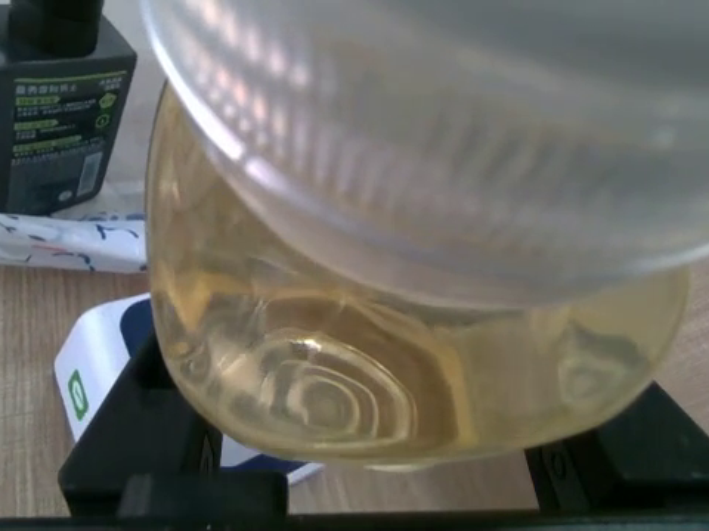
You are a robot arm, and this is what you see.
Quick one: depth of the point at <64, 61>?

The point at <64, 61> appears at a camera distance of 188 millimetres.

How far off is the point at <446, 499> from whoever took this picture?

The point at <446, 499> appears at a camera distance of 272 millimetres.

Work out how far the point at <8, 425> is from the camera's viewpoint.

The z-distance from the camera to the point at <8, 425> is 192 millimetres.

depth from camera for the scanner at <102, 369>

The range from the camera to the scanner at <102, 369> is 181 millimetres.

Estimate how far from the lens the point at <694, 384> is.

The point at <694, 384> has a depth from the camera of 373 millimetres.

Tell me if the point at <70, 93> is nearer to the camera than 91 millimetres.

no

Estimate the true distance between the point at <76, 356> and the scanner at <102, 369>.

A string stretched from the point at <76, 356> to the scanner at <102, 369> would measure 20 millimetres.

Is the point at <76, 356> out past 400 millimetres from the camera?

no

